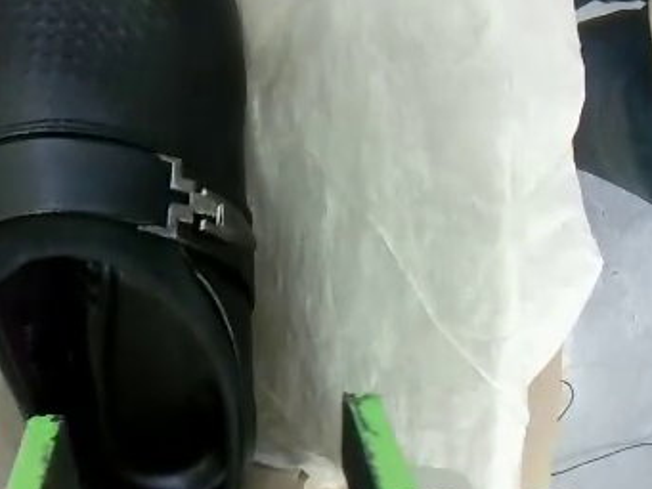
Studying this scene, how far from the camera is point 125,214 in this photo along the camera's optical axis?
16.7 centimetres

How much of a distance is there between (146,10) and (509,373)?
0.133 metres

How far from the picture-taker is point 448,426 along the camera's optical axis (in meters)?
0.174

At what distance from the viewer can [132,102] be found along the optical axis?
174 millimetres

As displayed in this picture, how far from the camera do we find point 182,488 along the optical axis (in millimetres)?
211

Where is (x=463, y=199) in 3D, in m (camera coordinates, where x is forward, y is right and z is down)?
(0.154, 0.031, -0.010)

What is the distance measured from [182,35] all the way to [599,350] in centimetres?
132.8

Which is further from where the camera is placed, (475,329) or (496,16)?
(475,329)

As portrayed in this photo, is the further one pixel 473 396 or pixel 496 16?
pixel 473 396

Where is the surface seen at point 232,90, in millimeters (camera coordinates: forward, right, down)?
(209, -28, -47)

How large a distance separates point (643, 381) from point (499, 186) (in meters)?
1.425

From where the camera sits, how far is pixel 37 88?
165 mm

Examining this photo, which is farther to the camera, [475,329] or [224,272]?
[224,272]

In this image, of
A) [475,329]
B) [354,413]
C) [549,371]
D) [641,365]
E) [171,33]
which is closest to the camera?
[354,413]

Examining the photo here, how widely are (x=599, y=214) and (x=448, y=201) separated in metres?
1.195

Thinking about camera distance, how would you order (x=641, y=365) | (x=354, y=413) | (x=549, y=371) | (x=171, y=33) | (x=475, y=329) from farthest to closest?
(x=641, y=365), (x=549, y=371), (x=171, y=33), (x=475, y=329), (x=354, y=413)

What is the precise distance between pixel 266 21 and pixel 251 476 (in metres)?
0.175

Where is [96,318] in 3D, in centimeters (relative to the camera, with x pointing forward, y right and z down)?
(19.2, -6.5, 2.2)

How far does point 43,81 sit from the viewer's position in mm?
165

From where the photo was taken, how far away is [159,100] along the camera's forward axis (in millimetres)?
179

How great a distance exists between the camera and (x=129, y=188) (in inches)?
6.69

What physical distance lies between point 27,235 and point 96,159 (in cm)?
2.6

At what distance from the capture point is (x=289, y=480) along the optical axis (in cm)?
26.6
